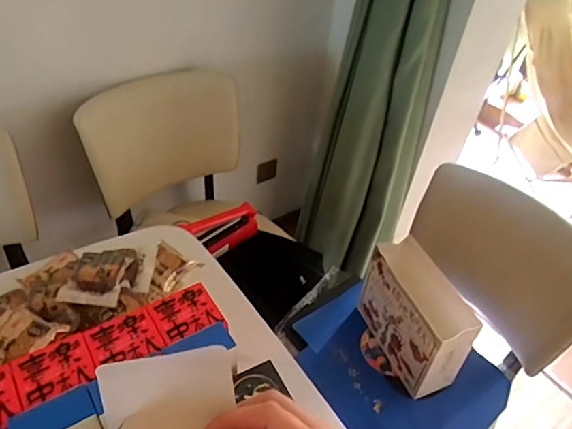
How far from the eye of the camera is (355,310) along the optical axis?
1.173m

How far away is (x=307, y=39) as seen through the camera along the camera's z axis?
1.702 metres

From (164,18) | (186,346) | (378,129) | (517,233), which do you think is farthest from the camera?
(164,18)

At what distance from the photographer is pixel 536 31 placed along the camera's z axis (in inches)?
91.85

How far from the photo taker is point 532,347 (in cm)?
105.5

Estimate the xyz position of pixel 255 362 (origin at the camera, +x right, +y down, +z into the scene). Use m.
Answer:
(-0.050, 0.243, 0.801)

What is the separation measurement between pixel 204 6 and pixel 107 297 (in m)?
1.208

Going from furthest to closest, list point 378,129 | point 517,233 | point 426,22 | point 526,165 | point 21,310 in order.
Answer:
point 526,165, point 378,129, point 426,22, point 517,233, point 21,310

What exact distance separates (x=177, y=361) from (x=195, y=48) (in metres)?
1.526

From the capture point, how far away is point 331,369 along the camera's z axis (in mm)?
1065

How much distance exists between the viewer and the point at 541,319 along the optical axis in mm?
1032

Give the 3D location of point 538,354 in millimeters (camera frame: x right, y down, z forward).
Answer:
(542, 300, 1049)

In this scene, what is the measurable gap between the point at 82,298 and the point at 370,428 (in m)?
0.618

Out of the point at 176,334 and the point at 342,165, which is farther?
the point at 342,165

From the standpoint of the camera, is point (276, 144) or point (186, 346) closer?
point (186, 346)

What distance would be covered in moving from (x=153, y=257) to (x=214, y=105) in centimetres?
60.9

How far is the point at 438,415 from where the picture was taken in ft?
3.356

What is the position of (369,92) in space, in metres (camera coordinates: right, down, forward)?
(0.235, -0.342, 1.376)

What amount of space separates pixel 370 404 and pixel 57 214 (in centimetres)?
104.2

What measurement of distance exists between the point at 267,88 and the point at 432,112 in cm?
64.0

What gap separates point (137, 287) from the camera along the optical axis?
0.848 meters

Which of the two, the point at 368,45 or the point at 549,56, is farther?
the point at 549,56

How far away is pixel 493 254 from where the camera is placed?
3.592ft
